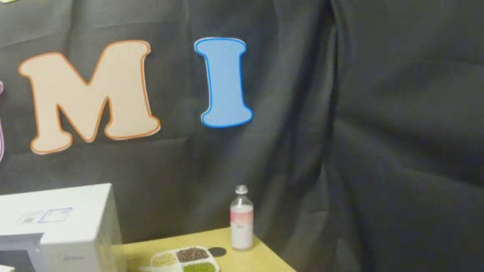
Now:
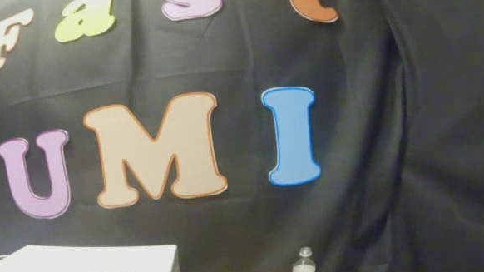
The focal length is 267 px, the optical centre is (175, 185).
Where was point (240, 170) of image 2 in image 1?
[173, 113]
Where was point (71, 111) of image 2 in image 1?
[7, 63]
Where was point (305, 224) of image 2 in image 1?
[239, 165]
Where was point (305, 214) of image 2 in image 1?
[239, 155]
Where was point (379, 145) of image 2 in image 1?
[311, 95]
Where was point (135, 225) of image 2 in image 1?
[69, 171]
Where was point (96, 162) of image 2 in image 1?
[30, 109]
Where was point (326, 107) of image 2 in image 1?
[258, 58]
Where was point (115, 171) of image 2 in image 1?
[48, 116]
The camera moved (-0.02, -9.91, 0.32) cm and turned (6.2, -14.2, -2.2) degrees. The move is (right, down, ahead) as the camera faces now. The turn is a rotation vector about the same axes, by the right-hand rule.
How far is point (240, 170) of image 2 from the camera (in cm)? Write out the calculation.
Same point in image 1: (173, 113)
Lens distortion: too large to triangulate
Depth ≈ 71.7 cm
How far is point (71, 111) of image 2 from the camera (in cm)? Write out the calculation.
Same point in image 1: (7, 63)
Lens distortion: too large to triangulate
Depth ≈ 71.6 cm
